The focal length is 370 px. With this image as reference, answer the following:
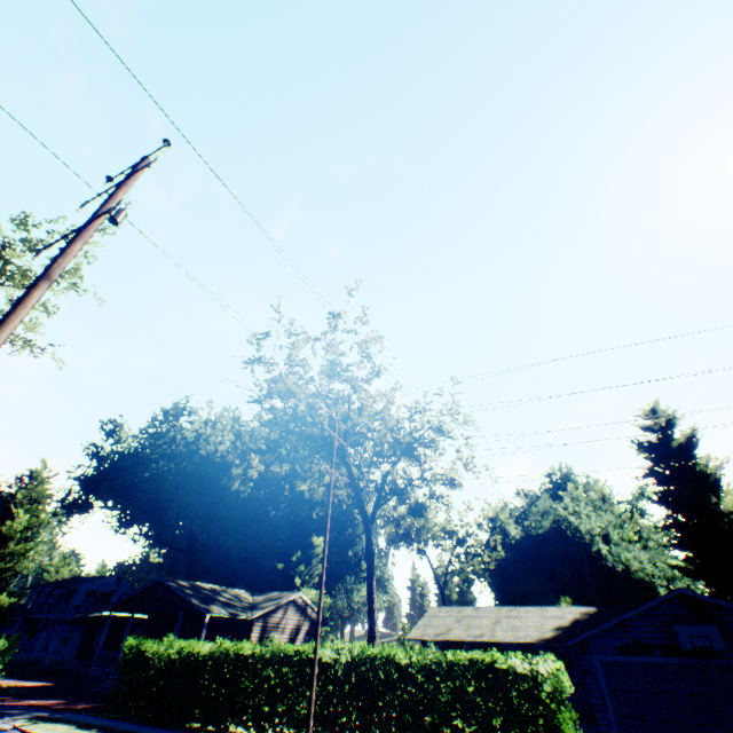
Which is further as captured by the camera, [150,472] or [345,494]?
[345,494]

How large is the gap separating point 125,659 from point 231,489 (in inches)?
1225

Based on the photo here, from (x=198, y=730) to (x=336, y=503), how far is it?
138 feet

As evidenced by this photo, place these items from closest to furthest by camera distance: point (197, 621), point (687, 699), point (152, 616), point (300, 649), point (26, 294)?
point (26, 294) → point (300, 649) → point (687, 699) → point (197, 621) → point (152, 616)

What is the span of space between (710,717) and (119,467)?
74.0 m

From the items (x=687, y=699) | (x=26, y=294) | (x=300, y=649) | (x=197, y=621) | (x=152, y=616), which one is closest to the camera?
(x=26, y=294)

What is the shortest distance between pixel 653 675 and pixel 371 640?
15.7 meters

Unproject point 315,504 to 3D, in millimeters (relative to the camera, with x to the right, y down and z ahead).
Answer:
(-7887, 21358, 56719)

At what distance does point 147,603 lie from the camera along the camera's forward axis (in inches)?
1093

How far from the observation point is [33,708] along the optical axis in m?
18.3

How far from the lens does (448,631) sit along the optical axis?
990 inches

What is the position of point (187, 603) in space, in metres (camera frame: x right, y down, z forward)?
(-12.85, 16.96, 26.28)

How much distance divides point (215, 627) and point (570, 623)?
87.1 ft

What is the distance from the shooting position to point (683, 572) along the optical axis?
1237 inches

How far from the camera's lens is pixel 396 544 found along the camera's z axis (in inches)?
1747

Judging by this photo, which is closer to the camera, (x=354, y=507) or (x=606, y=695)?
(x=606, y=695)

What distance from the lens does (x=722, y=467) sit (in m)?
33.8

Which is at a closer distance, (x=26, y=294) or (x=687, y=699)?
(x=26, y=294)

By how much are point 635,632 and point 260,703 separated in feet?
57.8

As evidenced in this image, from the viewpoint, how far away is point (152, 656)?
17344 mm

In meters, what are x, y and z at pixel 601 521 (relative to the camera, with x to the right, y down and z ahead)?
(33.13, 21.85, 51.59)

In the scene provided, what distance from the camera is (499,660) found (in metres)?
12.1

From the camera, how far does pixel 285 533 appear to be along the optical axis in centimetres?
5534
